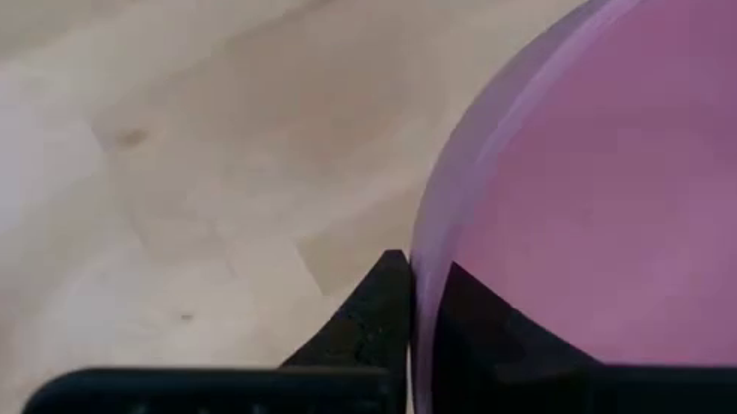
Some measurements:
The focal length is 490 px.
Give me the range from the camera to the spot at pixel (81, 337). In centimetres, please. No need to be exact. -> 33 centimetres.
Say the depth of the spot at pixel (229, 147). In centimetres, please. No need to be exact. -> 32 centimetres.
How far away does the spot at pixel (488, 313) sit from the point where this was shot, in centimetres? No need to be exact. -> 7 centimetres.
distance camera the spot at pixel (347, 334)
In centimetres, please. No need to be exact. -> 7 centimetres.
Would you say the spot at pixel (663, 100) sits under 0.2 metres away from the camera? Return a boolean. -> True
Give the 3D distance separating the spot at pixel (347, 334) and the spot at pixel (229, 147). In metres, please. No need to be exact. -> 0.28 metres.
